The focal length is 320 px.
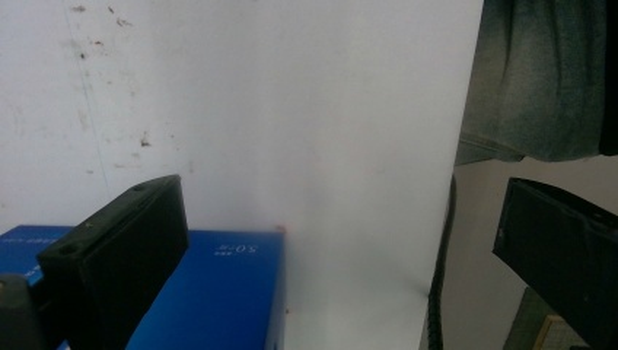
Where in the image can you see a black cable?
(439,292)

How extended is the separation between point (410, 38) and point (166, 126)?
0.200 metres

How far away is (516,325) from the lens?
3.826 ft

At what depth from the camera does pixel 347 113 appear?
0.250 metres

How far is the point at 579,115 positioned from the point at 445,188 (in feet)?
0.660

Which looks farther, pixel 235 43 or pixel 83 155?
pixel 83 155

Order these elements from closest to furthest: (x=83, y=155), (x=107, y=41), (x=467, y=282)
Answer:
1. (x=107, y=41)
2. (x=83, y=155)
3. (x=467, y=282)

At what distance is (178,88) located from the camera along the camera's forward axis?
0.801 ft

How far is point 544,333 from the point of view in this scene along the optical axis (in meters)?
1.151

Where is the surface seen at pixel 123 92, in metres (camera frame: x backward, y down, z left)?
(-0.245, -0.065, 0.145)

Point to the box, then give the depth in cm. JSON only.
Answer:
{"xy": [220, 292], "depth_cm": 21.3}

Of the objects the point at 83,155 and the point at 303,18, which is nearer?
the point at 303,18

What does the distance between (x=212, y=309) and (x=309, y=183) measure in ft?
0.405

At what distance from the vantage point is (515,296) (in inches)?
44.27

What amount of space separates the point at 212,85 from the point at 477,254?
43.24 inches

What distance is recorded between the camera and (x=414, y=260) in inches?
11.74

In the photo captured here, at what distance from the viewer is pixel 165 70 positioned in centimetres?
24.0

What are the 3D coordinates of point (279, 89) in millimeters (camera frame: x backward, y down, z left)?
(-244, -66, 23)

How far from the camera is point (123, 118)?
25.3 centimetres
